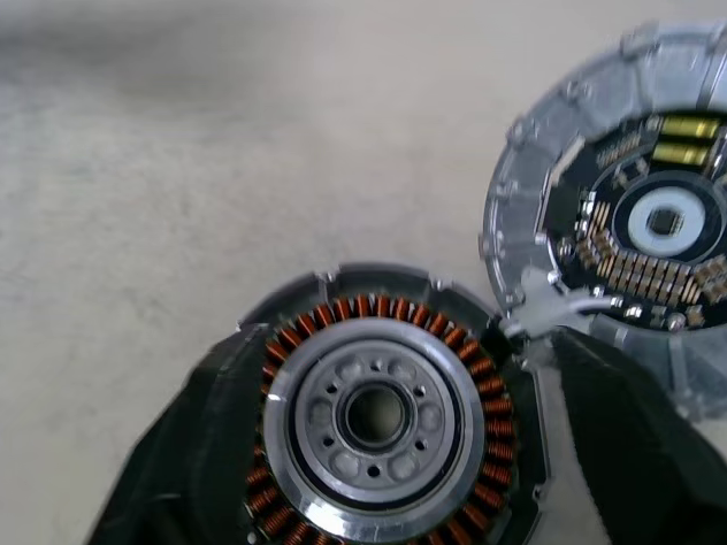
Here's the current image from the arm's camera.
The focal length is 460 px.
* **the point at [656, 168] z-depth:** 10.5 centimeters
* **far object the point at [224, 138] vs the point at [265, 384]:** the point at [224, 138]
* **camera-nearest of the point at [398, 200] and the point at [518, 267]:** the point at [518, 267]
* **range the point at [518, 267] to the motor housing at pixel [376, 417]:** 5.3 centimeters
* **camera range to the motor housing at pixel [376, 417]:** 11.2 centimeters
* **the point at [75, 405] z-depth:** 13.0 centimeters
